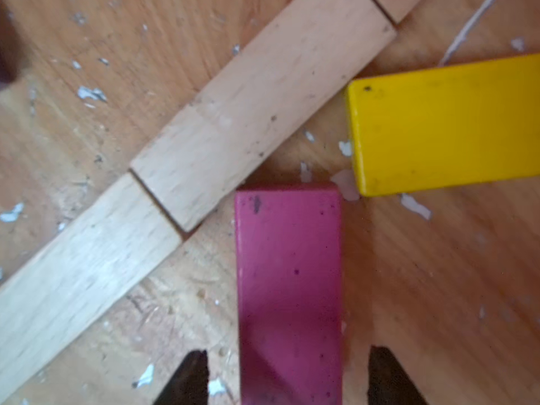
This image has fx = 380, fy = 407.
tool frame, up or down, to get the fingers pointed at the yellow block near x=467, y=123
Up.
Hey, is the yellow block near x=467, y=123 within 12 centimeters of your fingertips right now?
Yes.
